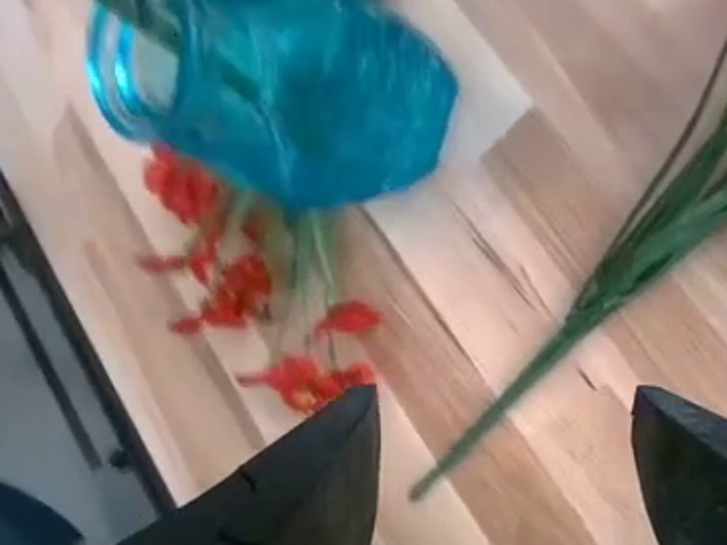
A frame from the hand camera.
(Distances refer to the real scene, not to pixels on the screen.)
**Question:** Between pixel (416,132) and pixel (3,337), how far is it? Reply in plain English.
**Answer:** Straight line: 2.401 m.

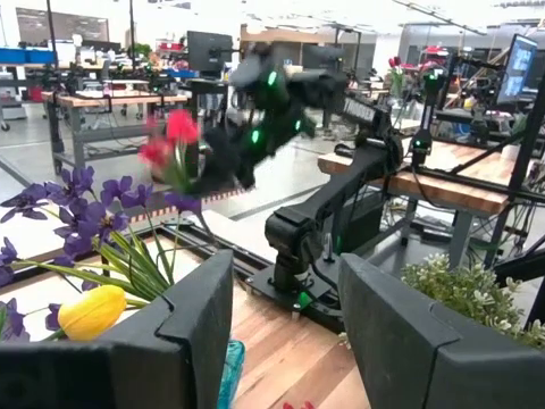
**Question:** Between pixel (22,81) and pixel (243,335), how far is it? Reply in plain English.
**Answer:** Straight line: 5.664 m.

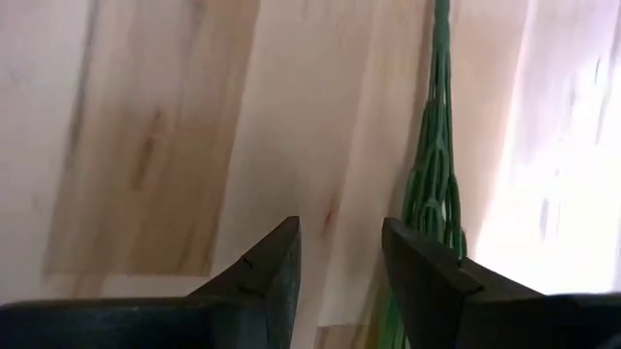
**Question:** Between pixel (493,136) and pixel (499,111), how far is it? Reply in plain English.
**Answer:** Straight line: 0.013 m.

